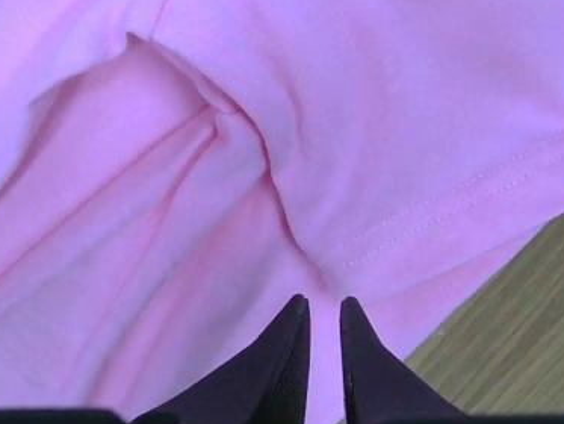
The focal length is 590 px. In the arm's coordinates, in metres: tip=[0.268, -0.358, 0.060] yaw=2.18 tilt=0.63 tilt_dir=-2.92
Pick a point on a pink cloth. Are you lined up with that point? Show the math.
Pink cloth: at (170, 97)
Going straight down, the gripper lands at: (296, 261)
Gap right in the image ≈ -0.033 m
Gap up in the image ≈ 0.051 m
Image right, in the arm's axes = (cos(yaw), sin(yaw)) = (cos(2.18), sin(2.18)) = (-0.572, 0.820)
Image up, in the arm's axes = (-sin(yaw), cos(yaw)) = (-0.820, -0.572)
Move = gap right * image right + gap up * image up = -0.033 * (-0.572, 0.820) + 0.051 * (-0.820, -0.572) = (-0.023, -0.056) m
Goal = tip + move = (0.268, -0.358) + (-0.023, -0.056) = (0.245, -0.414) m
Length of the move = sqrt((-0.023)^2 + (-0.056)^2) = 0.061 m
Lined up (within 0.02 m)? 0.061 >= 0.02, so no
